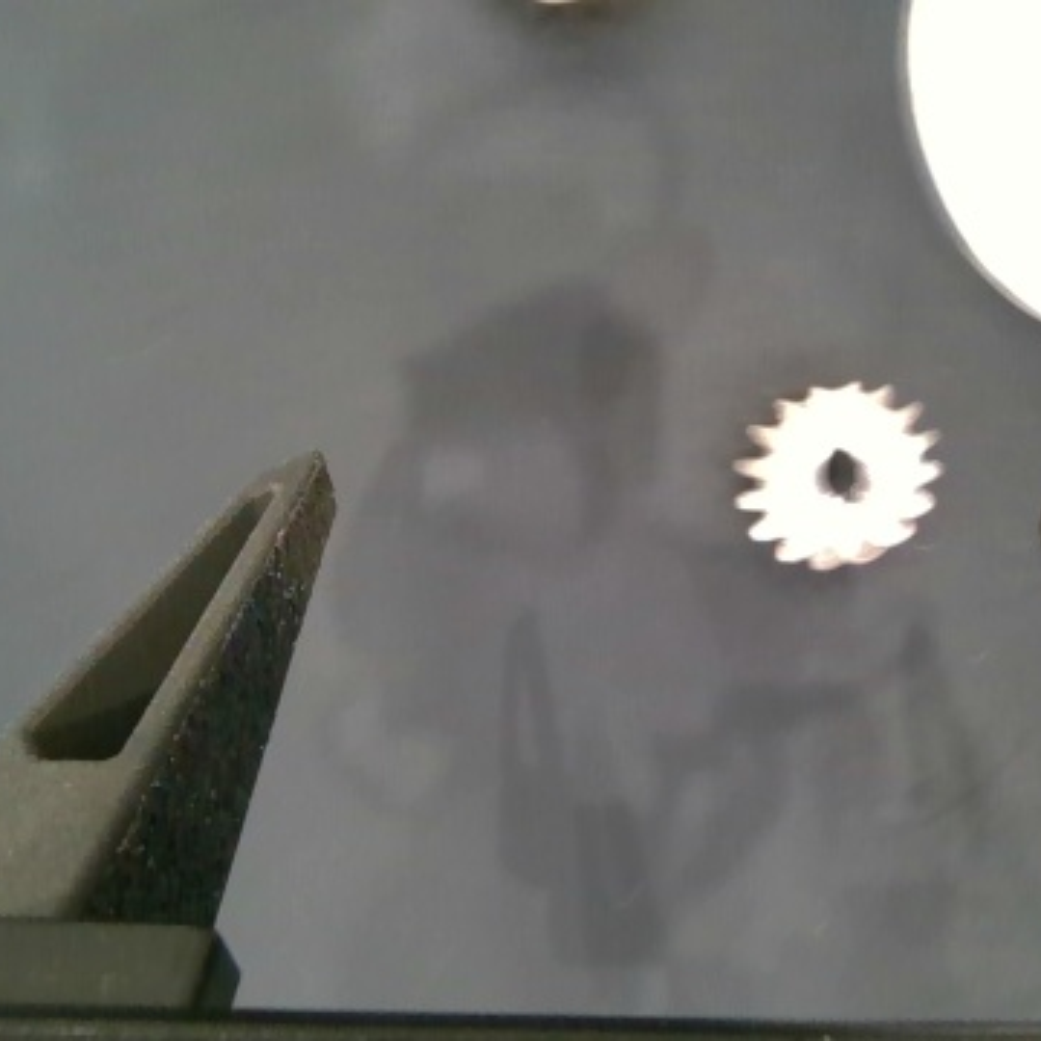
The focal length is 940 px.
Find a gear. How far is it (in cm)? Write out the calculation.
Pixel: (845, 472)
Edges: (827, 389), (850, 561)
Size in the image = √((850 - 827)² + (561 - 389)²) = 174 px
True size ≈ 4.1 cm
Depth = focal length · true size / size in the image = 940 · 4.1 / 174 = 22.1 cm
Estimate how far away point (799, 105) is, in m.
0.224
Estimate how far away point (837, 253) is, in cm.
23.2
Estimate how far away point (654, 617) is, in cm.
24.4
